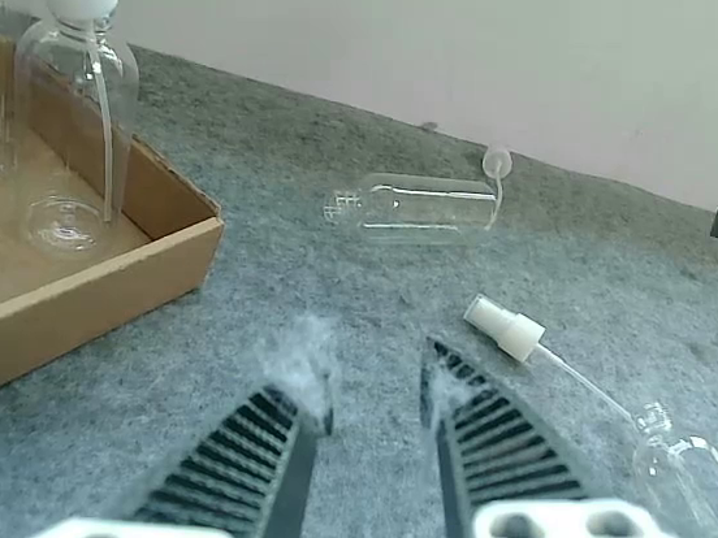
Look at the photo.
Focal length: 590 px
camera-nearest of the spot at pixel (109, 348) and the spot at pixel (89, 21) ... The spot at pixel (89, 21).
distance camera to the spot at pixel (104, 46) ... 21.5 centimetres.
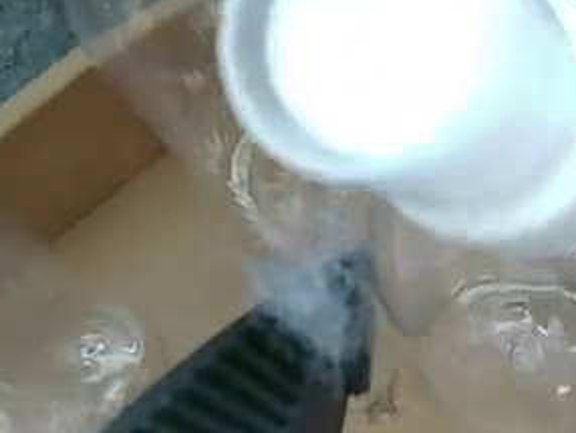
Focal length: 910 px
camera-nearest of the spot at pixel (208, 377) and the spot at pixel (127, 359) ... The spot at pixel (208, 377).
distance camera to the spot at pixel (61, 168) ... 20.0 centimetres.
